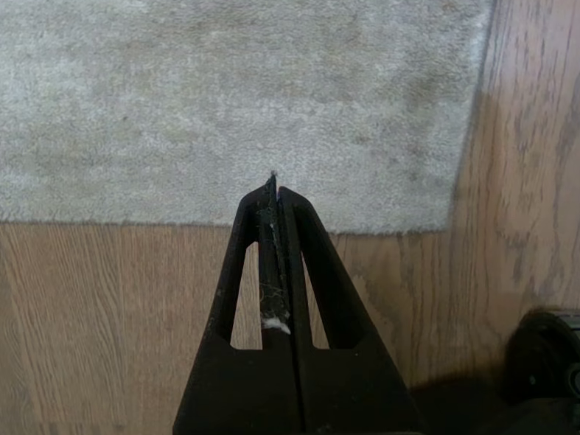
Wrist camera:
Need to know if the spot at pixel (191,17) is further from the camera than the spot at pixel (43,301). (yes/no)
No.
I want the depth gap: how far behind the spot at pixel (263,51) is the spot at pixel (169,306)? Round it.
About 9 centimeters.
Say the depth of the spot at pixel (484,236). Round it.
About 55 centimeters.
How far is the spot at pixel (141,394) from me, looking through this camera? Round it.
About 58 centimeters.
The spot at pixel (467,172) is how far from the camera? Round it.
About 52 centimeters.
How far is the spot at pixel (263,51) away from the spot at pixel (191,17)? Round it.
About 7 centimeters.
